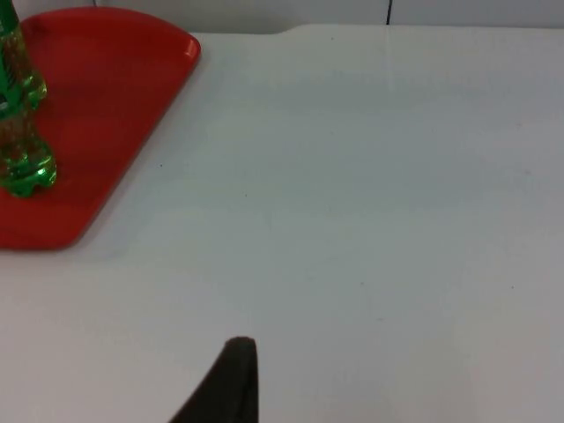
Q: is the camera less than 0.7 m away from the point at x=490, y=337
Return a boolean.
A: true
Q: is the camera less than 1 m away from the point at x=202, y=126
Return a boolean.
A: true
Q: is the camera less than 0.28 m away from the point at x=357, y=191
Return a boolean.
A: false
